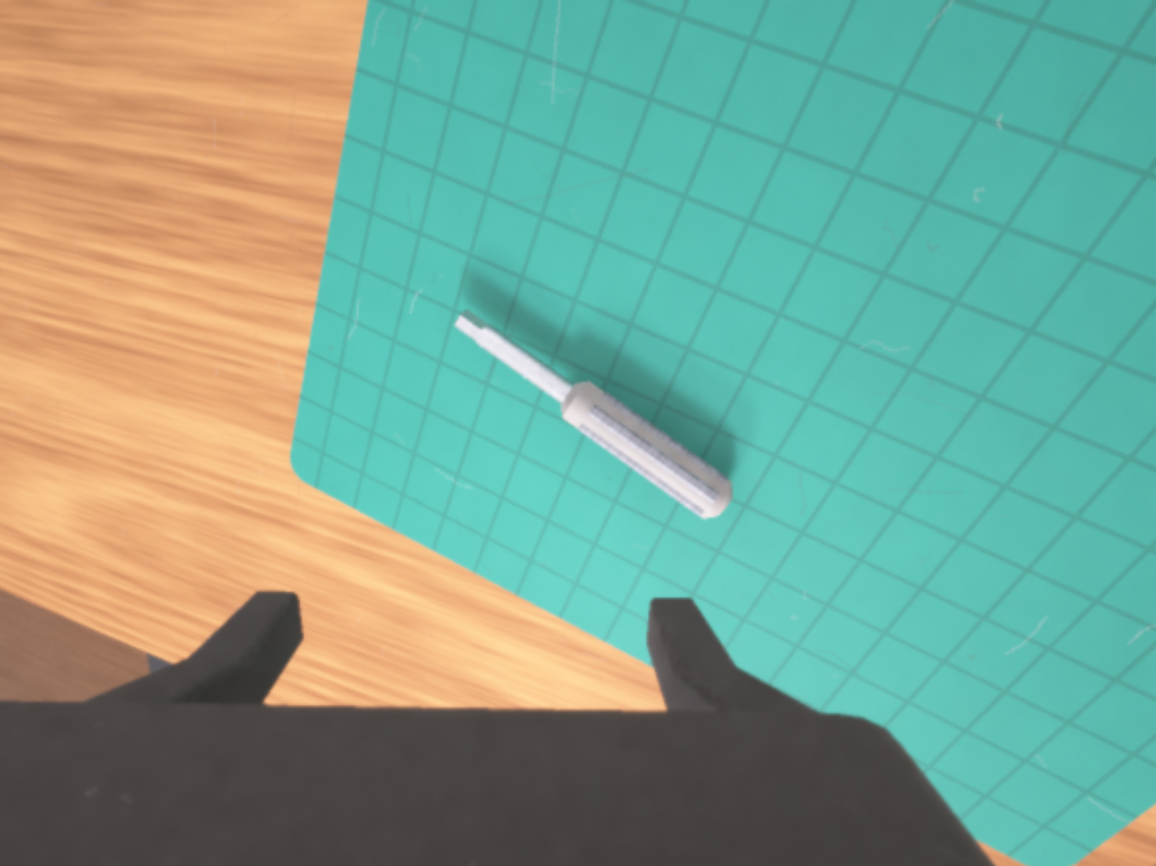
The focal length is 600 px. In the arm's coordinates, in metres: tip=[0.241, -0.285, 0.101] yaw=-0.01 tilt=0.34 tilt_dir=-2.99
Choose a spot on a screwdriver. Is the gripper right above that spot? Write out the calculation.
Screwdriver: at (614, 426)
Spot straight below the gripper: (605, 444)
Gap right in the picture ≈ 0.003 m
Gap up in the picture ≈ 0.007 m
Picture right, in the arm's axes = (cos(yaw), sin(yaw)) = (cos(-0.01), sin(-0.01)) = (1.000, -0.010)
Picture up, in the arm's axes = (-sin(yaw), cos(yaw)) = (0.010, 1.000)
Move = gap right × picture right + gap up × picture up = 0.003 × (1.000, -0.010) + 0.007 × (0.010, 1.000) = (0.003, 0.007) m
Goal = tip + move = (0.241, -0.285) + (0.003, 0.007) = (0.244, -0.278) m
Length of the move = √(0.003² + 0.007²) = 0.008 m
Lined up (within 0.02 m)? 0.008 < 0.02, so yes
